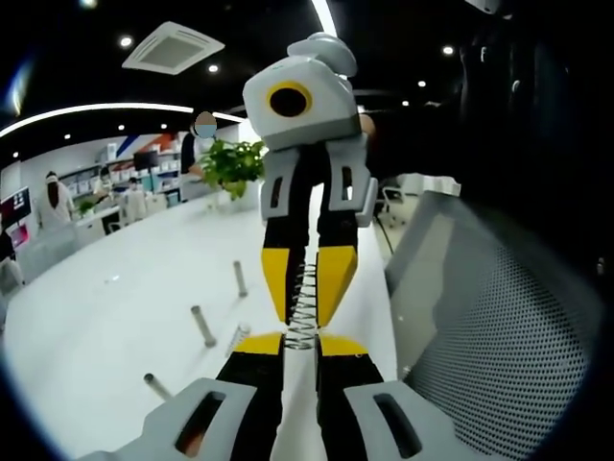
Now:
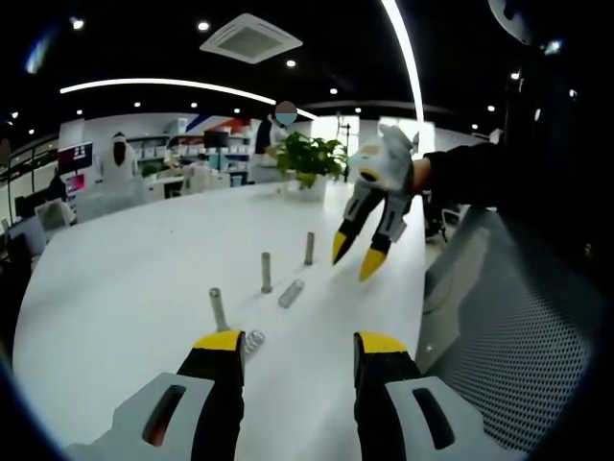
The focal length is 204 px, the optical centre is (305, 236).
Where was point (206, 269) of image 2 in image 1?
[145, 326]
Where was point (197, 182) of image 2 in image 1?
[132, 210]
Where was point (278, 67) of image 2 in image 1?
[201, 74]
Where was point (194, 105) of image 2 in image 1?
[121, 127]
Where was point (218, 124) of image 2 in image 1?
[146, 143]
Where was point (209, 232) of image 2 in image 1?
[143, 275]
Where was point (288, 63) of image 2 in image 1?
[210, 69]
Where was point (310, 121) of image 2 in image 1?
[237, 124]
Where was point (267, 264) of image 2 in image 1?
[199, 318]
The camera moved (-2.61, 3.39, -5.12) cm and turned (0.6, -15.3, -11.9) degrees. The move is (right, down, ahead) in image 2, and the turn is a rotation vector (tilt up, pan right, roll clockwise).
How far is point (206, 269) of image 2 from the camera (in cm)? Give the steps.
In image 1: (145, 326)
Lens distortion: too large to triangulate
Depth by eye ≈ 32.1 cm
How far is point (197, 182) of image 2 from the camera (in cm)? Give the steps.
In image 1: (132, 210)
Lens distortion: too large to triangulate
Depth by eye ≈ 249.7 cm
